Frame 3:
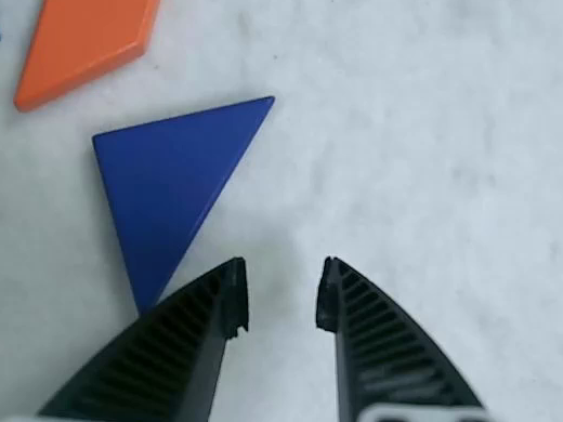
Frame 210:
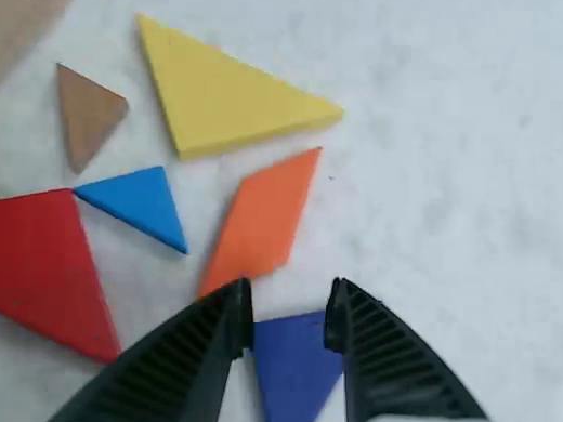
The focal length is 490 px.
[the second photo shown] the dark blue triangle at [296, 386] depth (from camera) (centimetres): 16.3
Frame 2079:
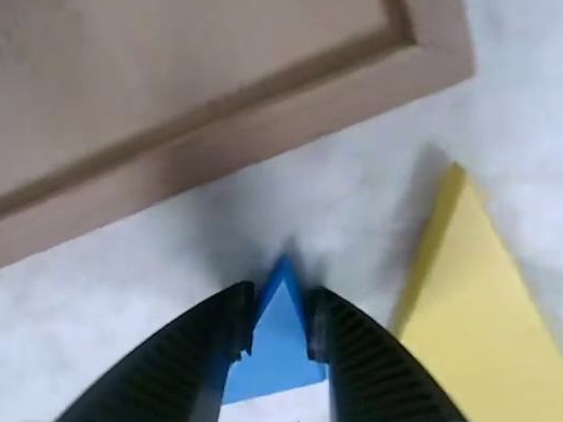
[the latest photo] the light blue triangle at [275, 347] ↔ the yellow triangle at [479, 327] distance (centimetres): 5.2
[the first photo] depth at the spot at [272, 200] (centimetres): 16.8
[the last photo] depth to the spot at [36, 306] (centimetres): 12.6
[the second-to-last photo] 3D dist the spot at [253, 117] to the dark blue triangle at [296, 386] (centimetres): 10.2
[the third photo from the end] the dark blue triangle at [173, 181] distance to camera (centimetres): 15.4
